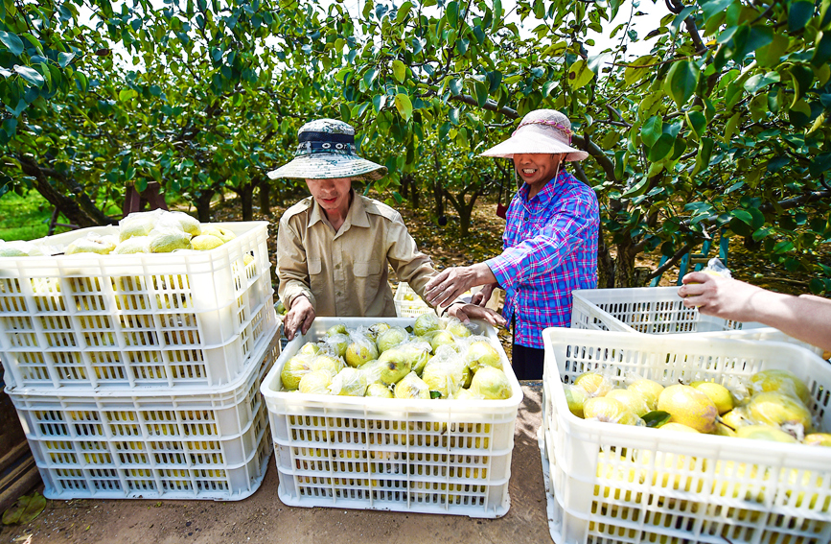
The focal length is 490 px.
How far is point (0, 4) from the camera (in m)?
1.477
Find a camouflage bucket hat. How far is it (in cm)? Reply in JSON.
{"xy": [328, 154], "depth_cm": 168.5}
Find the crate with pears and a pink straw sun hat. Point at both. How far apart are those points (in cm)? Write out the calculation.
Crate with pears: at (394, 416), depth ≈ 108.1 cm
Pink straw sun hat: at (540, 137), depth ≈ 158.3 cm
Offset in the image plane ≈ 87.0 cm
Depth offset = 158.3 - 108.1 = 50.2 cm
Straight-line distance = √(offset in the image plane² + depth offset²) = √(87.0² + 50.2²) = 100.4 cm
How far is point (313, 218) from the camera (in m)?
1.811
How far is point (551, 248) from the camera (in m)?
1.514
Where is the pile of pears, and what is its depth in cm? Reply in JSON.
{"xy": [399, 363], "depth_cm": 125.7}
